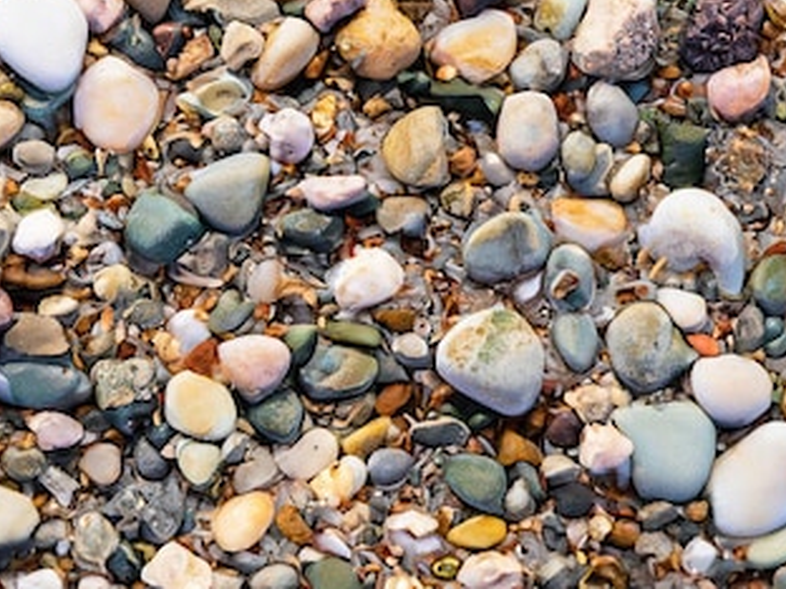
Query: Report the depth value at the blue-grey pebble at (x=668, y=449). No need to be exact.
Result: Maybe 28 in.
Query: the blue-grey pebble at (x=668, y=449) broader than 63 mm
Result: No
